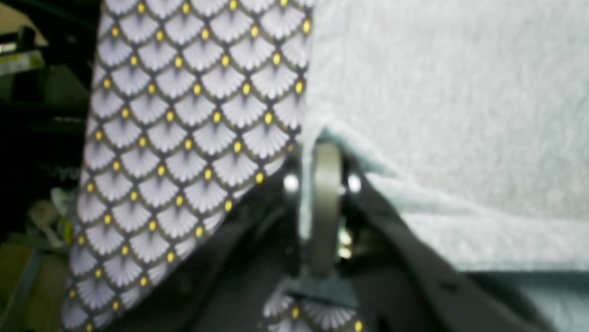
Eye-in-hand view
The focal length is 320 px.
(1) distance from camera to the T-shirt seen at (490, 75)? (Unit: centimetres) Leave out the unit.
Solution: 17.7
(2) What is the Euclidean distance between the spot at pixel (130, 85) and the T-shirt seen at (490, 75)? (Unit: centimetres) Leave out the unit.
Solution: 25.1
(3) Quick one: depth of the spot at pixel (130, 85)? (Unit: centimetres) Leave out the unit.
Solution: 25.8
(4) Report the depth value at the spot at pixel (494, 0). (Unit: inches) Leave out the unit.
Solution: 7.1
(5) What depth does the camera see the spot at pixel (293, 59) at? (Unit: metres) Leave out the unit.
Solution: 0.218
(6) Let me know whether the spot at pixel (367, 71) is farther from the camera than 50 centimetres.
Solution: No.
